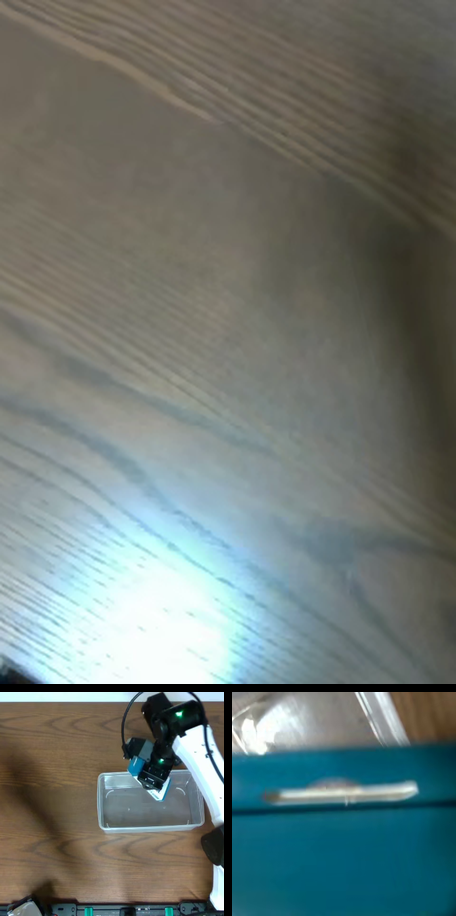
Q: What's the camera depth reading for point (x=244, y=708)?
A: 24.6 cm
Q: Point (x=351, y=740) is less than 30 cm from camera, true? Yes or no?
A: yes
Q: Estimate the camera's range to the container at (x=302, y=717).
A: 24.4 cm
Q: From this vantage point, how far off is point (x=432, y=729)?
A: 23.6 cm
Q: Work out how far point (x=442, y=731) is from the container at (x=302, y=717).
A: 16.8 cm
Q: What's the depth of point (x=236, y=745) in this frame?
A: 26.2 cm
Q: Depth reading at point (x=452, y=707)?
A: 22.7 cm
